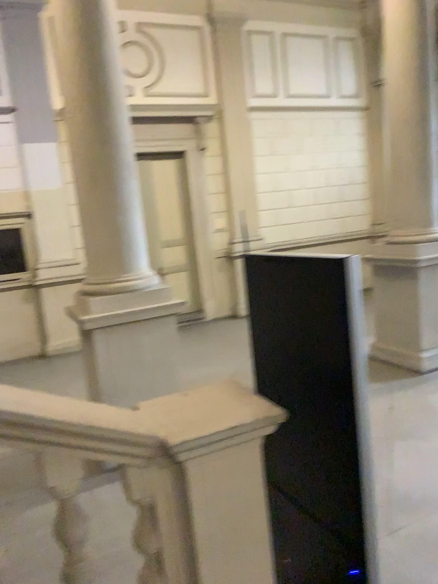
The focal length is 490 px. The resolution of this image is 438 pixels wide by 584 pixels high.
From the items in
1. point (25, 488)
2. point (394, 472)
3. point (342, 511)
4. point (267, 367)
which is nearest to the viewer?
point (342, 511)

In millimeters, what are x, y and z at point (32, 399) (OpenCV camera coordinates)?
(-590, 342, 1526)

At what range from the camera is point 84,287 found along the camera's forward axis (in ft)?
13.4

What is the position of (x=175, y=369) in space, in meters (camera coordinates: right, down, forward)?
(-0.40, 0.71, 4.38)

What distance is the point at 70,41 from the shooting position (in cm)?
382

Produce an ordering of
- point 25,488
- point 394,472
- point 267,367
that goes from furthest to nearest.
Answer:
point 25,488 > point 394,472 > point 267,367

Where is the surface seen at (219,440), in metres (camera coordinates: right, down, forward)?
(0.00, 0.51, 1.64)

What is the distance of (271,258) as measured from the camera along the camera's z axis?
6.76 feet

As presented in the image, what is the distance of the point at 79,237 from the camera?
4078 millimetres

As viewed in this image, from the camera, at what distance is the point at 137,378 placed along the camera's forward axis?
419 cm

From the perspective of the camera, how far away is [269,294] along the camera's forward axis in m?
2.12

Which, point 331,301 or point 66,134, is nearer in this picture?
point 331,301

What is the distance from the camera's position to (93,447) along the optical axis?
1.58 metres

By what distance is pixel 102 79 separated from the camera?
3.91 m

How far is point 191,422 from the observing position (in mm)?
1701

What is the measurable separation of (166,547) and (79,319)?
2438 mm

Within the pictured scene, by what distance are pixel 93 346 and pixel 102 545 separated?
1493mm

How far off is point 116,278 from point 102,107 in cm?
140

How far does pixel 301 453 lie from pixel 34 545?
7.05 ft

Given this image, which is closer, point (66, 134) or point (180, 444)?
point (180, 444)

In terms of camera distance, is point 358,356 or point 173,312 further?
point 173,312

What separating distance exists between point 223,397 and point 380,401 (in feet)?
11.0

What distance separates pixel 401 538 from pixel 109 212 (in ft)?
10.3
